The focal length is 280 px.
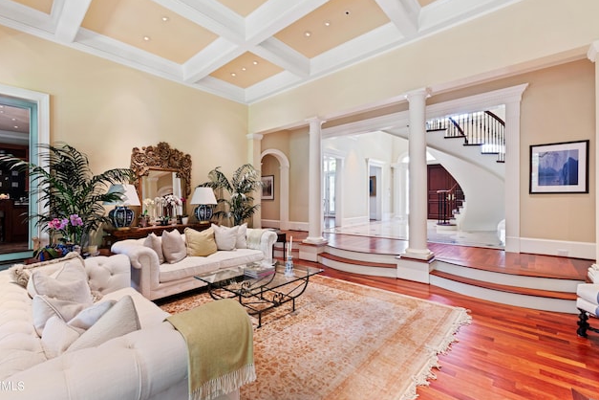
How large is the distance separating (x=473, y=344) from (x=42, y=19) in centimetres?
640

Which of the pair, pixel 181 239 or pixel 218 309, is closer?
pixel 218 309

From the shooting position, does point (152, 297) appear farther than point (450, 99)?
No

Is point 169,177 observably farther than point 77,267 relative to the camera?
Yes

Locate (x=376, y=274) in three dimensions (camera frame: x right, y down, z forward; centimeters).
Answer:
(128, 123, 457)

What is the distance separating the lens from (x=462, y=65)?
3659 millimetres

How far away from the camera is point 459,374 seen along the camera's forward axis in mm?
2081

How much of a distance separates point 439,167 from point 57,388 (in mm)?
12866

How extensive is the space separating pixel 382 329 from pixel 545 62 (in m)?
3.66

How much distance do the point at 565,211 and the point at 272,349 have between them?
483 cm

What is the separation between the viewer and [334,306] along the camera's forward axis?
331 centimetres

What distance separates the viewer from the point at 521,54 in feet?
10.7

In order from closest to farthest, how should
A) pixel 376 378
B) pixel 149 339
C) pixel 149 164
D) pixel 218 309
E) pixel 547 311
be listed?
pixel 149 339 → pixel 218 309 → pixel 376 378 → pixel 547 311 → pixel 149 164

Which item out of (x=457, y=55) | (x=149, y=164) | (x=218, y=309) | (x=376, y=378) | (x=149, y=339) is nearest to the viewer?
(x=149, y=339)

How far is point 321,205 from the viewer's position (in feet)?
18.6

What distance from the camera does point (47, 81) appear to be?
3935mm

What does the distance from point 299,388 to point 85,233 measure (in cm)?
392

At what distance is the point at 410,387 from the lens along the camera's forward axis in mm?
1926

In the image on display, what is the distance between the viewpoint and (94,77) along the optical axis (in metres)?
4.34

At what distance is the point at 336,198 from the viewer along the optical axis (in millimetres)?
8549

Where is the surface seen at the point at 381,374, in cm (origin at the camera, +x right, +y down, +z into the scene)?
(62, 131, 207)

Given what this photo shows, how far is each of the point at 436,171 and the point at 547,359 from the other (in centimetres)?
1061

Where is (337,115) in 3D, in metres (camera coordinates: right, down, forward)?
(0.73, -1.61, 5.24)
